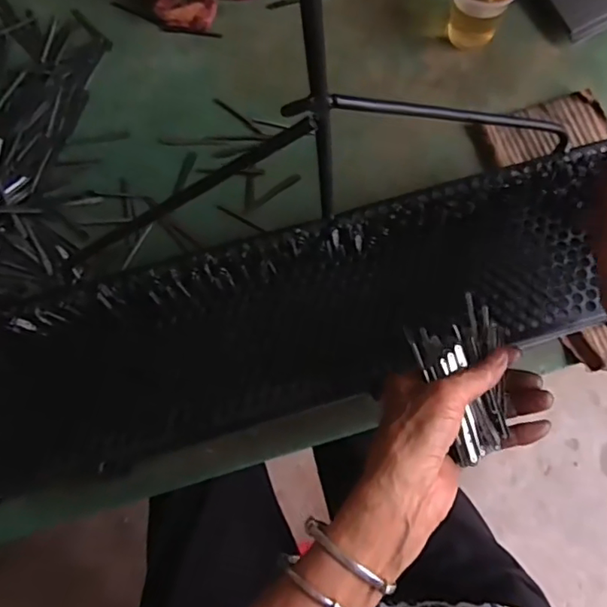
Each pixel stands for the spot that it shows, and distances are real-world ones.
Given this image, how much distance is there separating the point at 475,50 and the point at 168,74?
0.331 meters

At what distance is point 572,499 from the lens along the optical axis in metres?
1.010

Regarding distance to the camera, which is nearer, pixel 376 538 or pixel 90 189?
pixel 376 538

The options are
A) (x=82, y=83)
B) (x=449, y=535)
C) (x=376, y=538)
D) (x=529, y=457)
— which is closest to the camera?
(x=376, y=538)

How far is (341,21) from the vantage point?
1.900 feet

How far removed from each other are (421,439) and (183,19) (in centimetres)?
50.5

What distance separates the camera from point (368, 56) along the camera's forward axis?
22.51 inches

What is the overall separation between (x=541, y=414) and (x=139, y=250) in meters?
0.374

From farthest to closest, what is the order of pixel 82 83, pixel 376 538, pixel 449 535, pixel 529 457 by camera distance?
pixel 529 457 > pixel 82 83 > pixel 449 535 > pixel 376 538

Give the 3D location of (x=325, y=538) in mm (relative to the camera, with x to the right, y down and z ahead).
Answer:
(13, 133, 320)

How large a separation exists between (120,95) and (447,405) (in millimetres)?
453

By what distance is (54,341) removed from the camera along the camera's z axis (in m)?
0.445

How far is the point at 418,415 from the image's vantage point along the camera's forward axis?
333mm

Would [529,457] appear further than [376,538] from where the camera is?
Yes

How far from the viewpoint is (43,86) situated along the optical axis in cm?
56.6

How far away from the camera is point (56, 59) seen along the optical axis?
57.6 cm

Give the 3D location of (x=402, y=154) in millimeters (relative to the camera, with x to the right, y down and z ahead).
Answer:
(99, -149, 533)

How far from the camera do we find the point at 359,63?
22.37 inches

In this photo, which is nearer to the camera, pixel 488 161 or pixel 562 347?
pixel 562 347

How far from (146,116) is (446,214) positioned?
12.76 inches

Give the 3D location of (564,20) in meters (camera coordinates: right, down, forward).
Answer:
(0.280, -0.303, 0.556)

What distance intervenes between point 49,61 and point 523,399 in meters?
0.562

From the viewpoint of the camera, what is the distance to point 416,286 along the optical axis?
441mm
